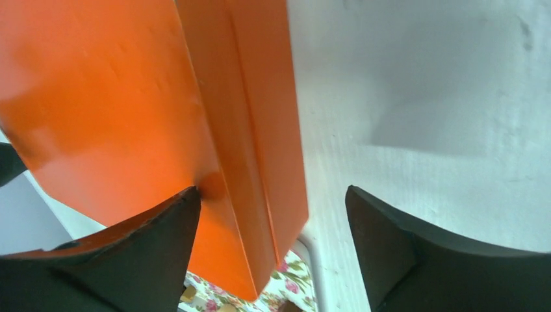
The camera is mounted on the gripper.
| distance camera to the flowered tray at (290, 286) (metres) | 0.29 |
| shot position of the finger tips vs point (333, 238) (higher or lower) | higher |
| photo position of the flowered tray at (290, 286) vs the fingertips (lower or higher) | lower |
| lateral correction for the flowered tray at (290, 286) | right |
